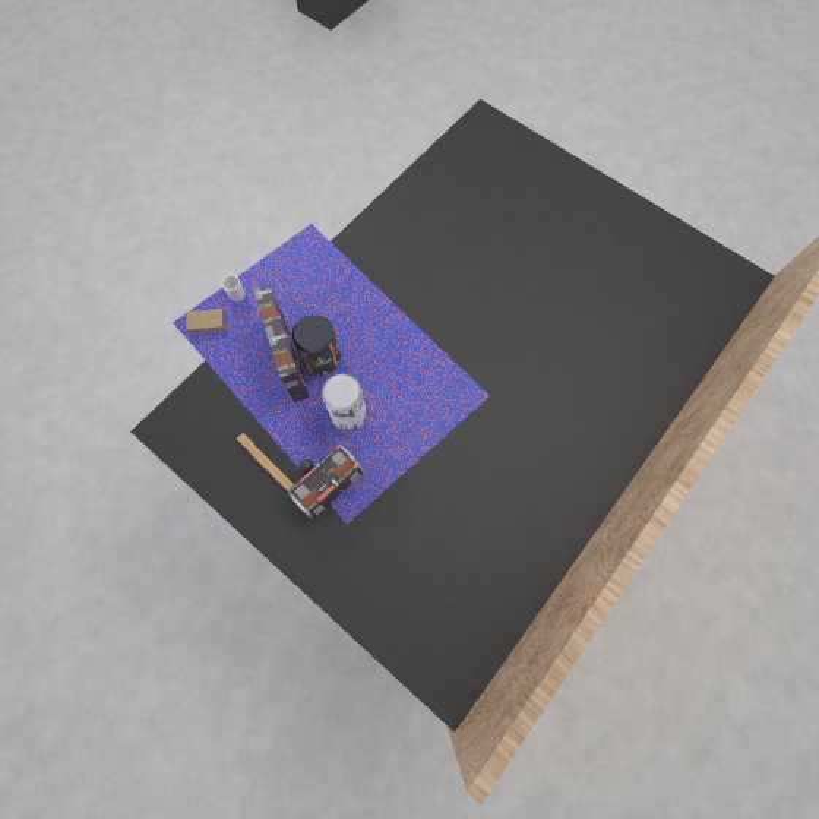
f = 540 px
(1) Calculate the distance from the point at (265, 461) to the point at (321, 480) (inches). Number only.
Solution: 5.3
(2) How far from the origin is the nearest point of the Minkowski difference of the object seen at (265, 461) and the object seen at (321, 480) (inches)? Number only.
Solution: 0.4
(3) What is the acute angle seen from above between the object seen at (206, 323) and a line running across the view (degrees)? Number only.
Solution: 6
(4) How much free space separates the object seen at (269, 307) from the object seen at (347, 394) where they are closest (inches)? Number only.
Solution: 2.0
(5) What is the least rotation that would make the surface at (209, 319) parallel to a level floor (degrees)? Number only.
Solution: 2
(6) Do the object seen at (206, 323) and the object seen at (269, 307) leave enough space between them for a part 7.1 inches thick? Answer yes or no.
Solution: no
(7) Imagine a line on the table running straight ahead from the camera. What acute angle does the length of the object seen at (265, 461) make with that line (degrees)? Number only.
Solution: 47
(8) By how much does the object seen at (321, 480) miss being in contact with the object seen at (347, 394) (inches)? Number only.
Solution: 1.5
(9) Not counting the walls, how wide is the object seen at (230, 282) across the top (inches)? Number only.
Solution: 1.2
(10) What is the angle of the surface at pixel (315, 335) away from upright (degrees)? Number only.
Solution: 90
